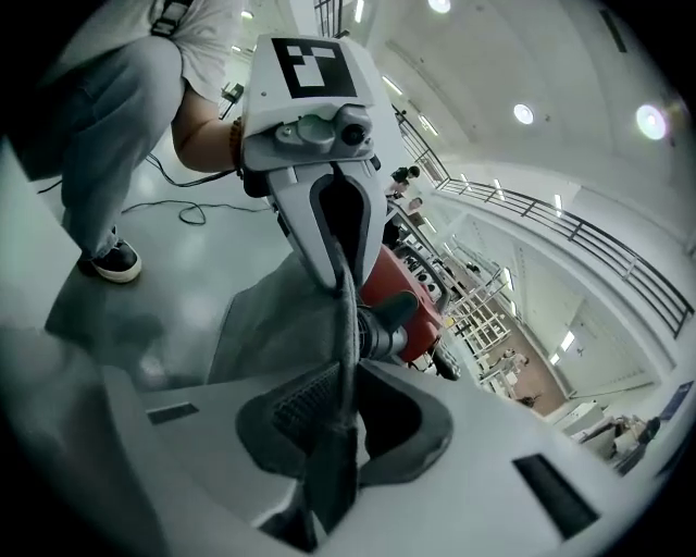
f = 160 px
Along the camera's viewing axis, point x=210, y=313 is 33 centimeters out.
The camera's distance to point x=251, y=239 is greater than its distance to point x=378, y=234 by 47 centimeters.
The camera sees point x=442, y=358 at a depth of 73 centimeters.
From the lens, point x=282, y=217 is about 10 centimeters away.
